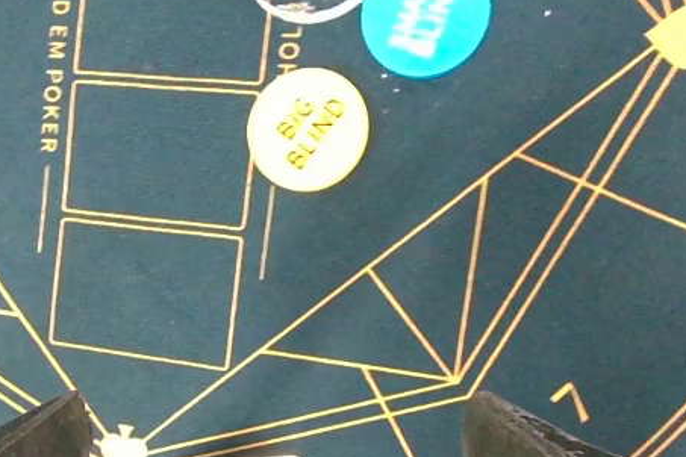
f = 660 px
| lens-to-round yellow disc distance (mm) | 273 |
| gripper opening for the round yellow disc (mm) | 51 |
